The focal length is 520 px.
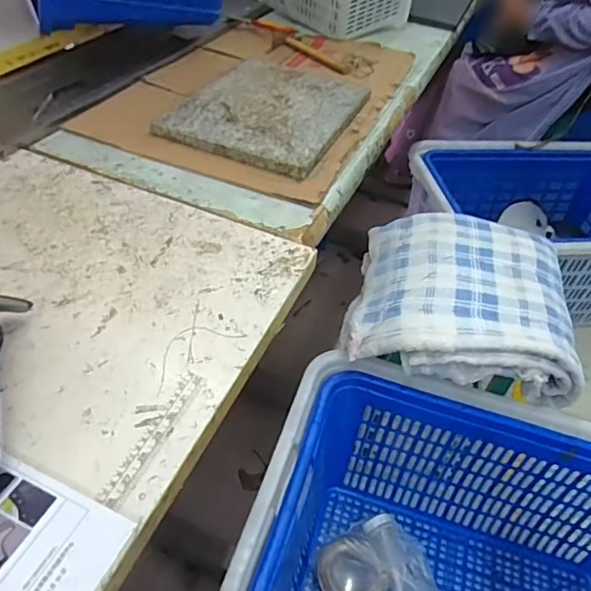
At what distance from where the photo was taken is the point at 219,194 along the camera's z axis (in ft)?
2.747

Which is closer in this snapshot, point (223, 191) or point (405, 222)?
point (223, 191)

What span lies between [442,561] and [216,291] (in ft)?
2.907

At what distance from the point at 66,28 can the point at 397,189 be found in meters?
1.422

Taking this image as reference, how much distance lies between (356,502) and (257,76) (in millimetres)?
995

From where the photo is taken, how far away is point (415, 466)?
1159 mm

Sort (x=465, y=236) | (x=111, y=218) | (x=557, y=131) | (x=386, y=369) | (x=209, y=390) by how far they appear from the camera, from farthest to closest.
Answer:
(x=557, y=131), (x=465, y=236), (x=386, y=369), (x=111, y=218), (x=209, y=390)

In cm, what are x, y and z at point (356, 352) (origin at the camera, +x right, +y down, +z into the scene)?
(11.6, 11.0, 100.4)

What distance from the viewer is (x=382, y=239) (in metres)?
1.217

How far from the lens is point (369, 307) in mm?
1045

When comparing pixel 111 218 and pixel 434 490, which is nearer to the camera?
pixel 111 218

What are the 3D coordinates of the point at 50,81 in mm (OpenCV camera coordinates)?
(-522, -456, 1112)

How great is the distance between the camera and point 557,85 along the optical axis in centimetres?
168.5

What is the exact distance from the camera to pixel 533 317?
3.223 ft

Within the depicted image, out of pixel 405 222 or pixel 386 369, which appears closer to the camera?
pixel 386 369

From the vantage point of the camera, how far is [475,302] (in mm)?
1005

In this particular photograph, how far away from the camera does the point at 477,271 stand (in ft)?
3.548

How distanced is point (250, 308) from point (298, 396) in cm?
38.2

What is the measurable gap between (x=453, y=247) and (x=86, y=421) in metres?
0.850

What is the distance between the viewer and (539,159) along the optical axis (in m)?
1.841

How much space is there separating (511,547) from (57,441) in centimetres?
108.8

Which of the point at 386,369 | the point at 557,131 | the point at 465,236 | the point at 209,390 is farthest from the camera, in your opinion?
the point at 557,131

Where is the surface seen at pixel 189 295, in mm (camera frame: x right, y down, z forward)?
(-137, -1, 673)
